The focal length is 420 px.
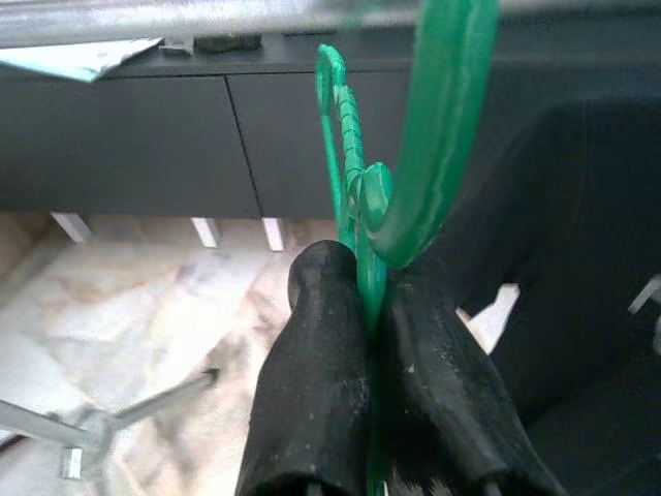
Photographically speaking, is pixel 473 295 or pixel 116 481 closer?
pixel 473 295

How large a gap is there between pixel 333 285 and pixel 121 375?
3.161ft

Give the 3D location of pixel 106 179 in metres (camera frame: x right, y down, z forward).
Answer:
(-0.467, -0.148, 0.860)

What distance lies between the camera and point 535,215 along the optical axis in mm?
305

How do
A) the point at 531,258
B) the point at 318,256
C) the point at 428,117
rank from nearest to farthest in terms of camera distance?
the point at 428,117 < the point at 318,256 < the point at 531,258

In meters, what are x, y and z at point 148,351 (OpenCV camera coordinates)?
(-0.405, 0.226, 0.918)

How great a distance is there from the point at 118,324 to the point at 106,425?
469mm

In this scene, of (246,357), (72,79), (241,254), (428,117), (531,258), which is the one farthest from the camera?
(241,254)

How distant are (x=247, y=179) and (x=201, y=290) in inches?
13.69

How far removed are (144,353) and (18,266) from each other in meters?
0.52

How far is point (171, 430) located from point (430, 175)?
0.88m

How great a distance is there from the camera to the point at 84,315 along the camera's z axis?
3.282 ft

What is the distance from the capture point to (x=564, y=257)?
0.30 meters

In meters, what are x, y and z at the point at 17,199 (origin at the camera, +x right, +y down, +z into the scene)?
(-0.719, -0.116, 0.943)

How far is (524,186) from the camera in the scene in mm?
298

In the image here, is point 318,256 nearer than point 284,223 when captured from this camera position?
Yes

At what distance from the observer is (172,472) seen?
75.2 centimetres

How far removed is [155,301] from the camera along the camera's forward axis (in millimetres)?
1012

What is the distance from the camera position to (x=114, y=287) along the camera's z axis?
1.05 m

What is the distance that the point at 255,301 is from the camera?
3.232 feet

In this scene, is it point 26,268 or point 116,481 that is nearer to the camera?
point 116,481

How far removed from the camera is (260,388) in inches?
2.43

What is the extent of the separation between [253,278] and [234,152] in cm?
35.9
